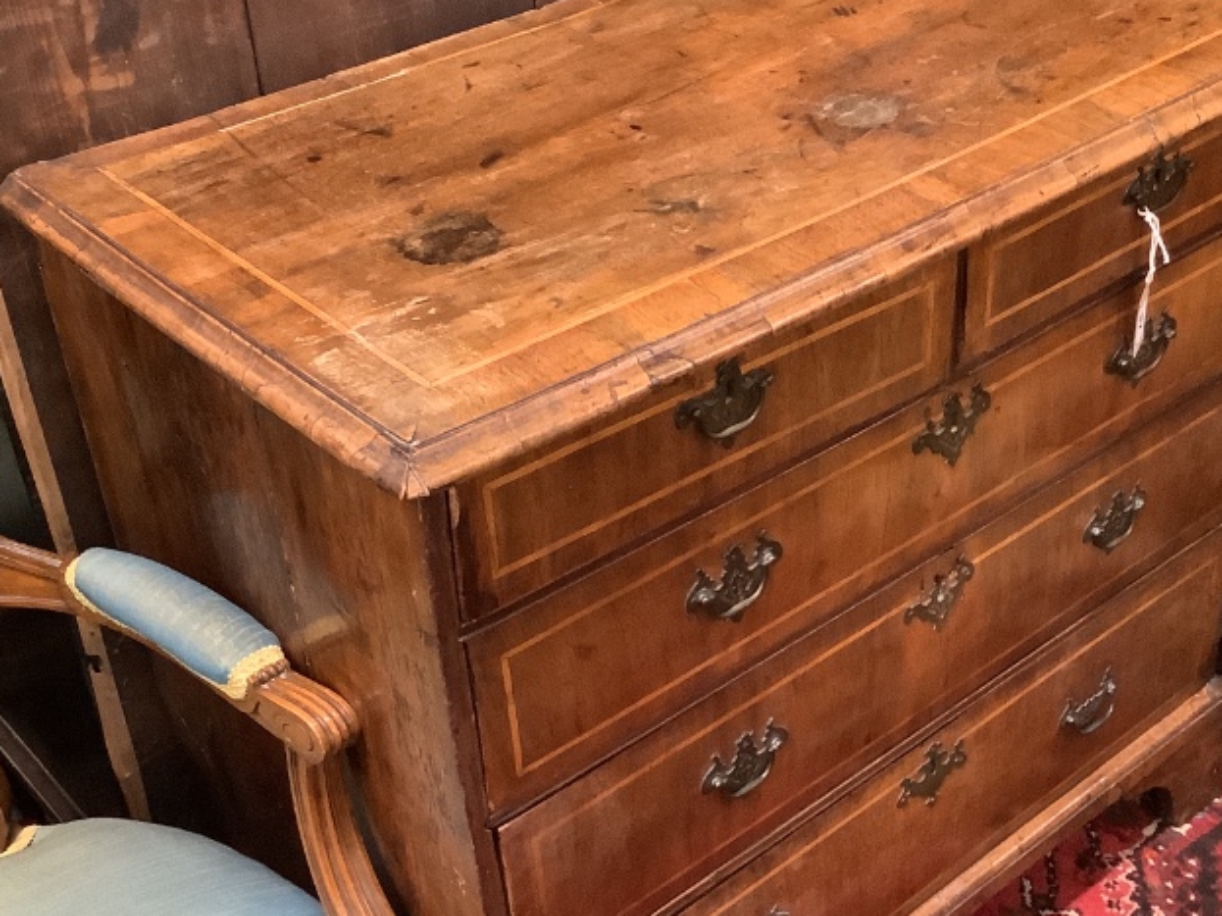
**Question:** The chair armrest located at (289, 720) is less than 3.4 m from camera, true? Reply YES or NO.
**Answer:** YES

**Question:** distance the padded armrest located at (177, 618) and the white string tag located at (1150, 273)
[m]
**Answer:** 0.87

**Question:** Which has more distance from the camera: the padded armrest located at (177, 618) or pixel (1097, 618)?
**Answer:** pixel (1097, 618)

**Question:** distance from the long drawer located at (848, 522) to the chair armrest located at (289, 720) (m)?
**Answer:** 0.48

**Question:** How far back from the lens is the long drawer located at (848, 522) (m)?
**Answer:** 2.14

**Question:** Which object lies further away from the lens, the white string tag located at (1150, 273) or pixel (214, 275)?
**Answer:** white string tag located at (1150, 273)

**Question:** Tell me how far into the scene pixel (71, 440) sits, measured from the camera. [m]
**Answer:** 2.24

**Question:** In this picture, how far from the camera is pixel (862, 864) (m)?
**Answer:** 2.39

